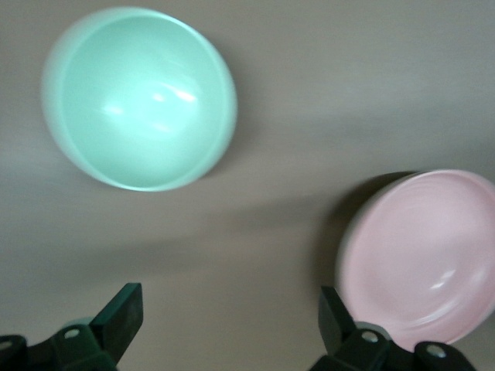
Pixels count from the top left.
How much reach is still needed along the approach axis to get level with the green bowl at (140, 100)?
~0.11 m.

What lateral offset do the fingertips have to make up to be aligned with the pink plate at (416, 260)?
0.18 m right.

Which direction, left or right, aligns the end effector with the green bowl at (140, 100)?
Left.

How much should the hand move up or down, in its own frame, to line up with the green bowl at (140, 100)?
0.13 m up.

How far must the end effector move forward until its tips are level with the pink plate at (416, 260)?
~0.14 m.

